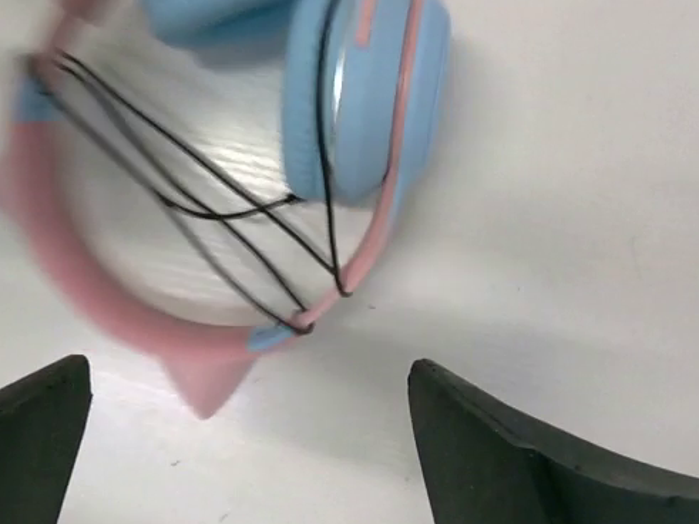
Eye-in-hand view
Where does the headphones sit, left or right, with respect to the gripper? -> Going by the photo, right.
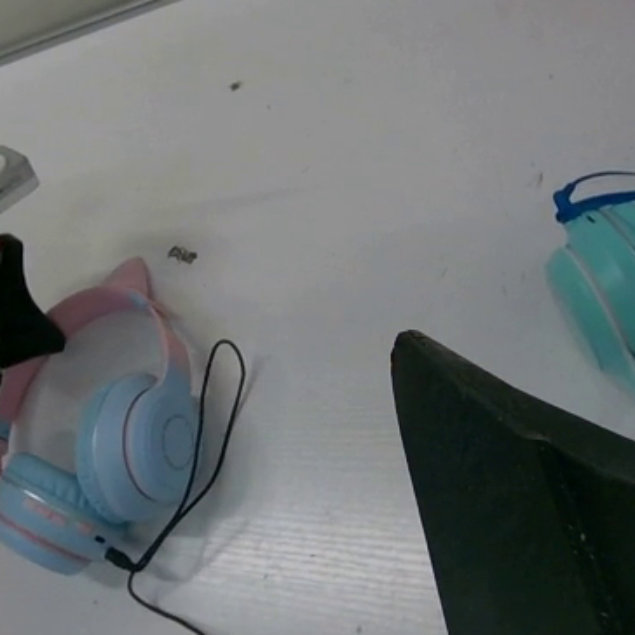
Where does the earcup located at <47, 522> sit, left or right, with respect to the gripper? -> Going by the photo, left.
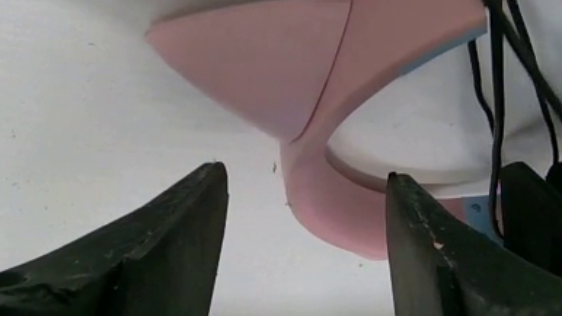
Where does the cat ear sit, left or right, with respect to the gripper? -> Going by the photo, left.
